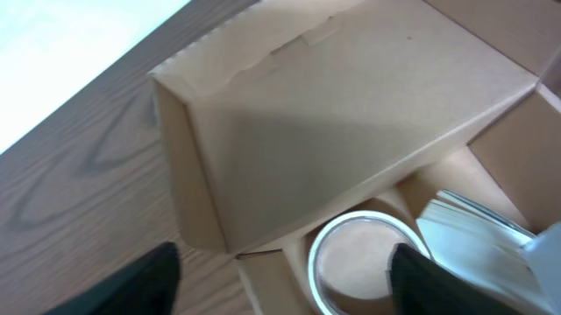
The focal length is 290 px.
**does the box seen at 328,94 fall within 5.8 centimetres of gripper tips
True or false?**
false

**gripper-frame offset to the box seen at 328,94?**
3.1 centimetres to the right, then 2.7 centimetres up, then 11.8 centimetres forward

